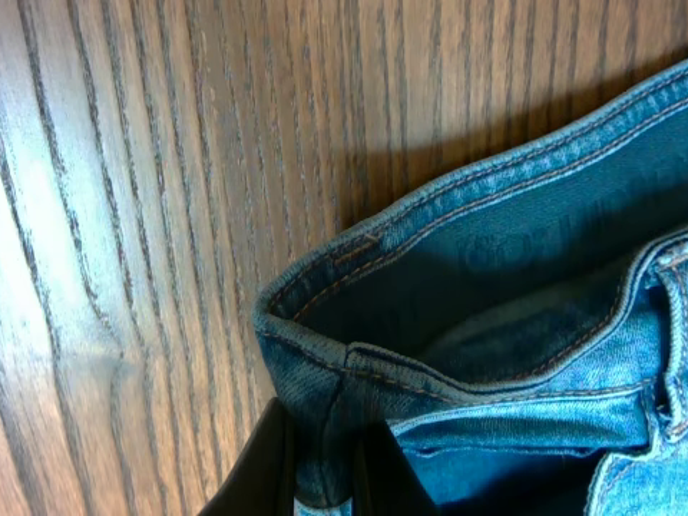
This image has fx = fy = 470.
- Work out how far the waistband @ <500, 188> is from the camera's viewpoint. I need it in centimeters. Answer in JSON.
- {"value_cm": 12.1}
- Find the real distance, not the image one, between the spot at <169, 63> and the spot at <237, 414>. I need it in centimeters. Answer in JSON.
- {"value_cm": 9.9}
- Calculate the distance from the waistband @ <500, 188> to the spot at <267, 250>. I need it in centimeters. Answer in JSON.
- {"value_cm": 6.3}
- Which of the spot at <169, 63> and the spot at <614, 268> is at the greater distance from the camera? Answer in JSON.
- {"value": "spot at <614, 268>"}
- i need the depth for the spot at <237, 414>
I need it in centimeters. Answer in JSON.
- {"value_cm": 14.1}
